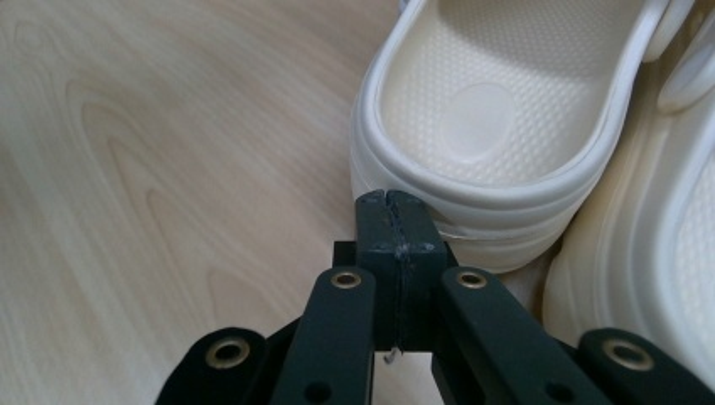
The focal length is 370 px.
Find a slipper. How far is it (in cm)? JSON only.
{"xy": [493, 102], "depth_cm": 14.0}
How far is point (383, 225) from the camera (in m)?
0.090
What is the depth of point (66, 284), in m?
0.162
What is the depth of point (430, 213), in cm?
10.6
